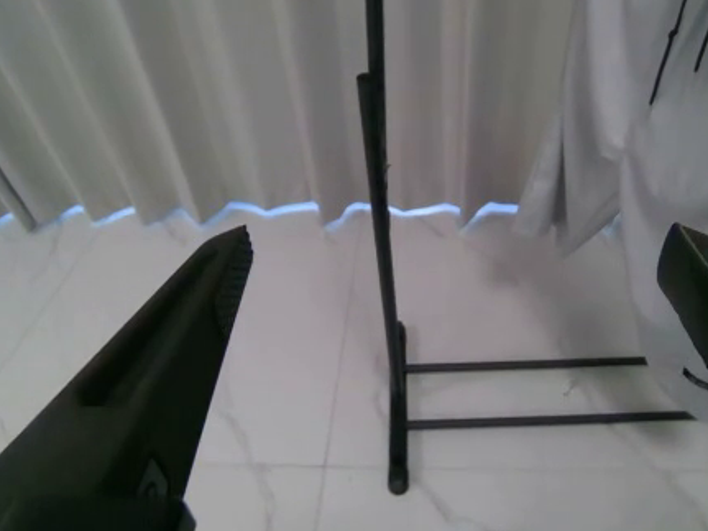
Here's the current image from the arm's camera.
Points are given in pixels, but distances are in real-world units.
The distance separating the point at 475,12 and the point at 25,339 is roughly 1.37 meters.
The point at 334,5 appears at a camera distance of 1.23 meters.
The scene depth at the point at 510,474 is 1.05 meters.
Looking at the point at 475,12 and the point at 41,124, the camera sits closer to the point at 475,12.
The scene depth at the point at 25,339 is 1.44 meters.
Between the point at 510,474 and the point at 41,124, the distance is 1.48 meters.
